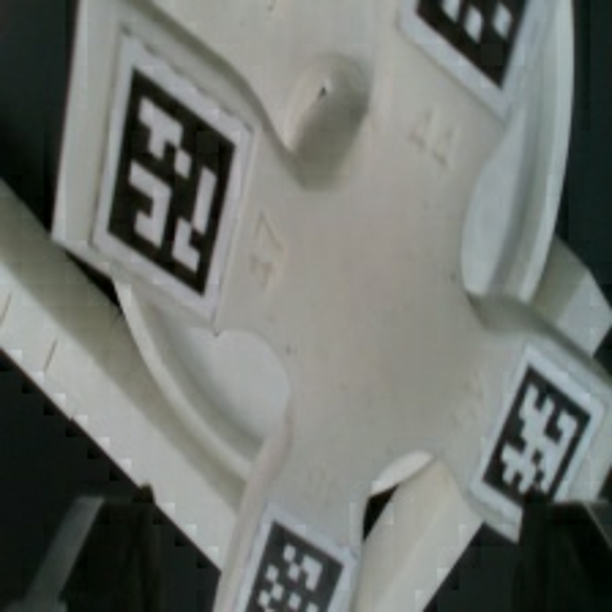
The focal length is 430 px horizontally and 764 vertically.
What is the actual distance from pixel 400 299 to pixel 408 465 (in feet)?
0.45

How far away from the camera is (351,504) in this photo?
0.338 ft

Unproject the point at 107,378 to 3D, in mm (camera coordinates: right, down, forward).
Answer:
(-90, 19, 193)

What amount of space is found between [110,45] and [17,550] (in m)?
0.23

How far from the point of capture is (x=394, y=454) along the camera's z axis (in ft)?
0.33

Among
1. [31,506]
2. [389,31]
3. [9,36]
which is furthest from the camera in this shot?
[31,506]

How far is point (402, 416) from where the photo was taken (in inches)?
3.85

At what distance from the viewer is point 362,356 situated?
0.09 meters

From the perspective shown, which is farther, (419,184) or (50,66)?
(50,66)

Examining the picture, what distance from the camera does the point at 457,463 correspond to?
103mm

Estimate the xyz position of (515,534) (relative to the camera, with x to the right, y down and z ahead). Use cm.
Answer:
(5.2, 3.3, 11.0)

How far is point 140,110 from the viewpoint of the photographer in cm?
8.0

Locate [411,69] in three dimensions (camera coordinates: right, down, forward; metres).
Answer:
(0.018, -0.024, 0.079)

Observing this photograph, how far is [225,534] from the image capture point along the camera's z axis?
0.21 meters

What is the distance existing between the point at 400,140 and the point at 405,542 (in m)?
0.17

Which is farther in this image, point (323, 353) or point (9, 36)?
point (9, 36)

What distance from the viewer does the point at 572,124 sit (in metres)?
0.20

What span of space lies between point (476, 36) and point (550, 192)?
131 millimetres

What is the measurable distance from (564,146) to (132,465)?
0.21m

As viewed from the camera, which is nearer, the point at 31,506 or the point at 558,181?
the point at 558,181

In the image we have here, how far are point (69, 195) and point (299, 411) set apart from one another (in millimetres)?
52

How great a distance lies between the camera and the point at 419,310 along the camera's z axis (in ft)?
0.30

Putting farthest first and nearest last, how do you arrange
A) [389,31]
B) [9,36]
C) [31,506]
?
1. [31,506]
2. [9,36]
3. [389,31]
